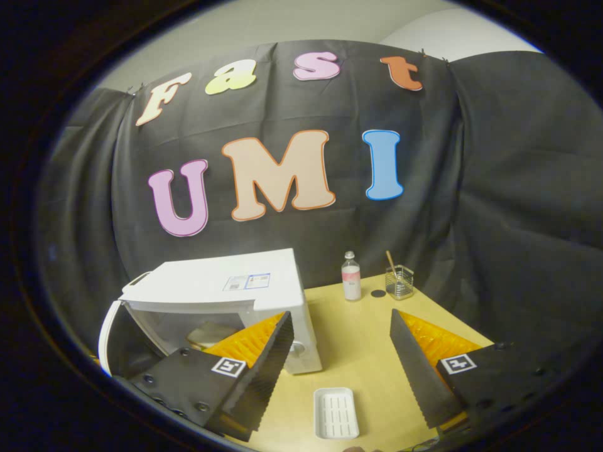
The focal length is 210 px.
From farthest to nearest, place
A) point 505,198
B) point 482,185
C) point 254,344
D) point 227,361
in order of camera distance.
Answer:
point 482,185, point 505,198, point 254,344, point 227,361

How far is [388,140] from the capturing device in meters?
0.64

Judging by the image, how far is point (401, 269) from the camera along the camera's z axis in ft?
2.09

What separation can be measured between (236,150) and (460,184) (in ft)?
3.09

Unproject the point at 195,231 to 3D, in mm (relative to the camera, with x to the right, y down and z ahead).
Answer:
(-414, 20, 700)

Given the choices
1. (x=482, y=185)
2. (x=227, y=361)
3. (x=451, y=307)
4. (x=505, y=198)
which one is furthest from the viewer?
(x=451, y=307)

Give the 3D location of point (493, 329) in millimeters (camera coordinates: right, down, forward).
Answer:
(882, 574, 495)

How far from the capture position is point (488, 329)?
0.53 metres

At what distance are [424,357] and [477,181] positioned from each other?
35.94 inches

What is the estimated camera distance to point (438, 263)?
2.559 feet

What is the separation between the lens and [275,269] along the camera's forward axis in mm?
422

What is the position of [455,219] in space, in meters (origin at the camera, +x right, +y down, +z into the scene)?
(0.696, -0.041, 0.729)

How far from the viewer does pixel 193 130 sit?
61.3cm

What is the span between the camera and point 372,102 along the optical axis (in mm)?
605

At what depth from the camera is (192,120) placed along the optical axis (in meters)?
0.60

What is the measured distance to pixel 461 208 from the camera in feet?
2.28

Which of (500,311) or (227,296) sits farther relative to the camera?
(500,311)

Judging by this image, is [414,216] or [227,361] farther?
[414,216]

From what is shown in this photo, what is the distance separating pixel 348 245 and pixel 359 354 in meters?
0.45

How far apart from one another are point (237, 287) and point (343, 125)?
2.152 feet

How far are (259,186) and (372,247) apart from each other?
0.49m

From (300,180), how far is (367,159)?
256 millimetres

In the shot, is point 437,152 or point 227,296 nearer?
point 227,296
